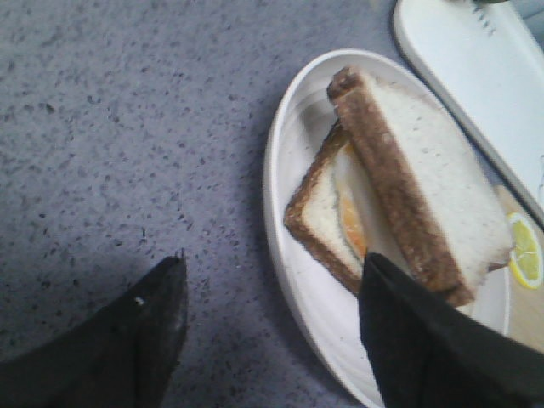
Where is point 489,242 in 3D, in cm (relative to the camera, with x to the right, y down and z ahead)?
(10.6, 2.8, 20.6)

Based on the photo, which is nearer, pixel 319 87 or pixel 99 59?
pixel 99 59

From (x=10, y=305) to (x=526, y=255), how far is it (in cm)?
33.6

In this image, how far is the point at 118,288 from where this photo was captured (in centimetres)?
14.6

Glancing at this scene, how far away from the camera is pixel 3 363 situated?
0.218 feet

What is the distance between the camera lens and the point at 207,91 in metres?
0.195

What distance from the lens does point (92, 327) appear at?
0.077 m

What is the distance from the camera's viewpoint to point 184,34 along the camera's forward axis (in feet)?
0.642

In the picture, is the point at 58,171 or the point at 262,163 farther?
the point at 262,163

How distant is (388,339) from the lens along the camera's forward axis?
9.4cm

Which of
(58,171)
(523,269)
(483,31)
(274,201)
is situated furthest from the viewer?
(483,31)

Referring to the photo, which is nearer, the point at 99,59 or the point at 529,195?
the point at 99,59

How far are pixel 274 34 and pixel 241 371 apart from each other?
17.4 cm

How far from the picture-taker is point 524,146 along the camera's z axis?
433mm

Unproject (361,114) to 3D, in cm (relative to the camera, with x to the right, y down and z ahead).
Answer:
(4.0, -3.1, 18.6)

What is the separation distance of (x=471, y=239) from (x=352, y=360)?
7.9 centimetres

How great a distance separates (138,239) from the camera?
155 millimetres

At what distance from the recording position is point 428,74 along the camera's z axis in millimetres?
323

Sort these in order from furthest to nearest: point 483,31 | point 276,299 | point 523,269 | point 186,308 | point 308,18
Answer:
point 483,31, point 523,269, point 308,18, point 276,299, point 186,308

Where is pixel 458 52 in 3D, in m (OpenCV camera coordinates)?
(0.173, -0.123, 0.391)

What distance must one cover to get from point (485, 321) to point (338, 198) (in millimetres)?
137

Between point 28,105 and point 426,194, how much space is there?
0.155m
